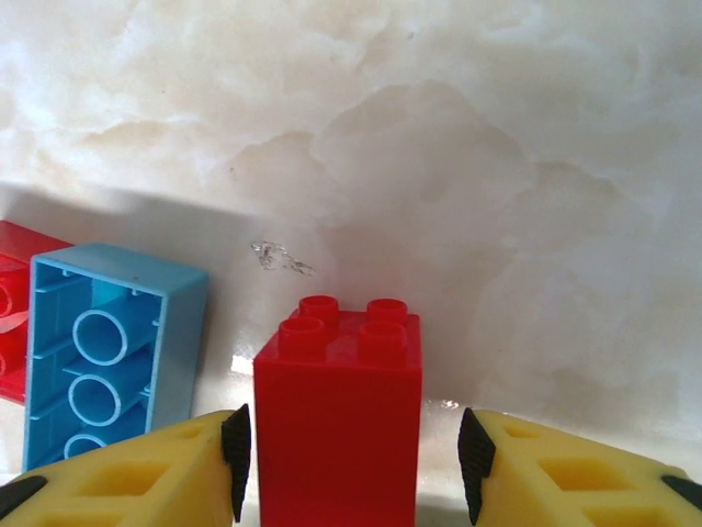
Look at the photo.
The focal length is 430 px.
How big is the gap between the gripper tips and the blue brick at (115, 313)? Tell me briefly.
Looks like 6 cm.

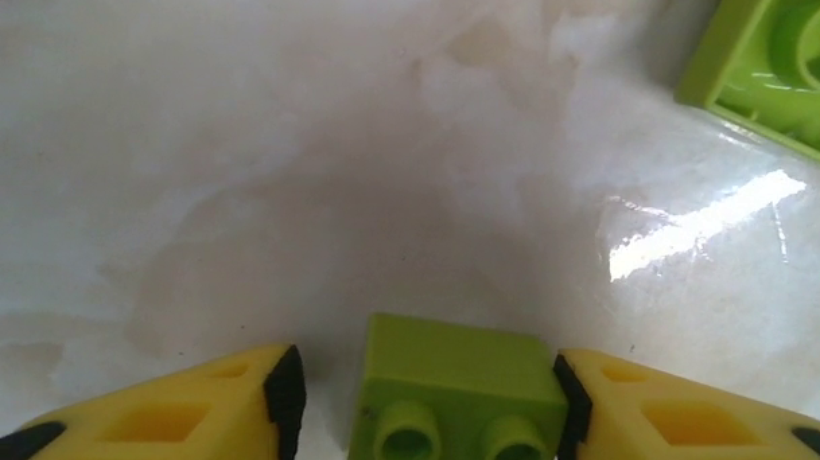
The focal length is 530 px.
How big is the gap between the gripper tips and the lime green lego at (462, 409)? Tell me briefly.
Looks like 2 cm.

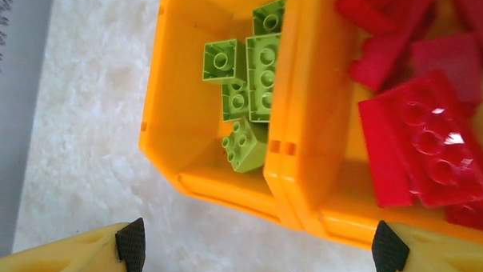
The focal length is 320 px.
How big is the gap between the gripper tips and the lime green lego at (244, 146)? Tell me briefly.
Looks like 14 cm.

